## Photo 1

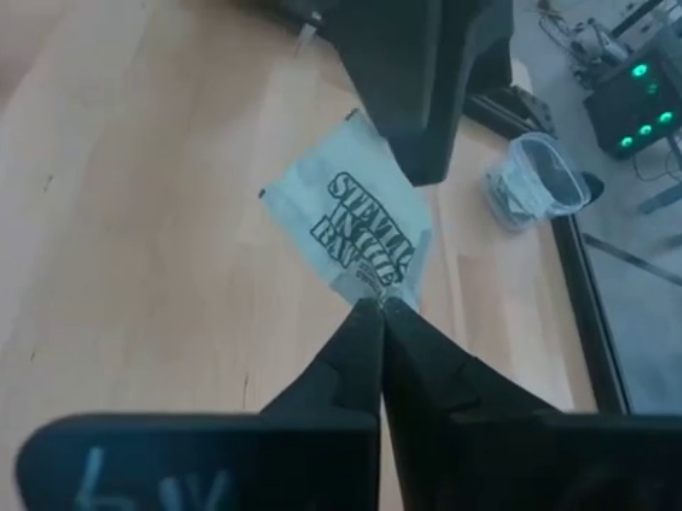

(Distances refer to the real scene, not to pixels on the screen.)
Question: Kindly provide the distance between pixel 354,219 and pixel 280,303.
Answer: Best guess: 18.0 cm.

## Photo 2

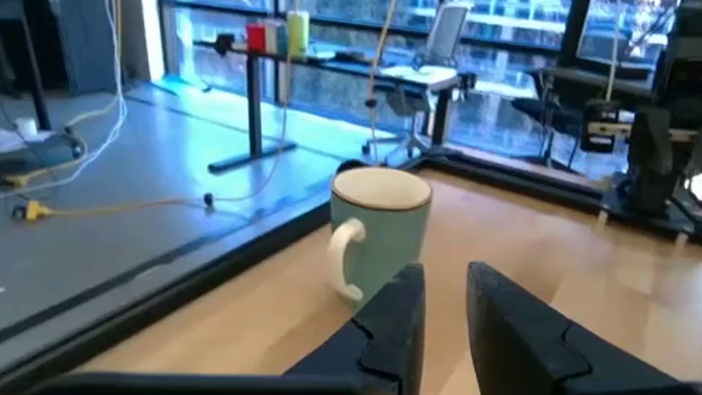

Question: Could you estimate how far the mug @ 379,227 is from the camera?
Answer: Around 39.7 cm.

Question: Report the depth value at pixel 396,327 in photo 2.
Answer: It's about 7.0 cm away.

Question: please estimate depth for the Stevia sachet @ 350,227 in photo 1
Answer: Estimated at 11.3 cm.

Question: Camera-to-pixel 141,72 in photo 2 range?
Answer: That's 491.7 cm.

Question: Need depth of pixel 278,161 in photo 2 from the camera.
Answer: I'd estimate 326.1 cm.

